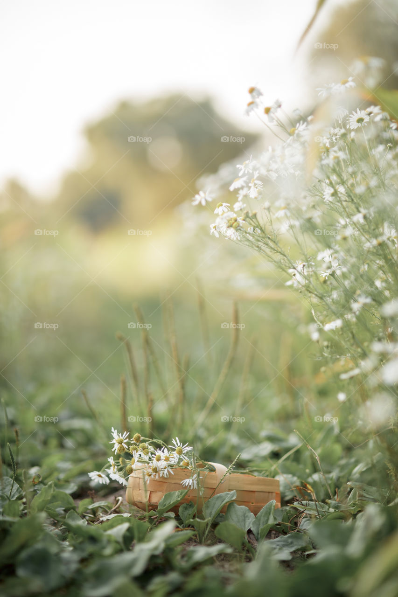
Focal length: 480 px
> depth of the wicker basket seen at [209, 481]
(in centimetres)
~71.6 centimetres
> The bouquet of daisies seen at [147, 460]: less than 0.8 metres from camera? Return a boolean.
true
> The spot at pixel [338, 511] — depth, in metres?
~0.682 metres
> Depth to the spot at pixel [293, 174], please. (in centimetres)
~73.1 centimetres
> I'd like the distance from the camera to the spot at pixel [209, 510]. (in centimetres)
~67.7 centimetres
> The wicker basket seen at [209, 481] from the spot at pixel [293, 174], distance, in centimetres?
~47.8 centimetres
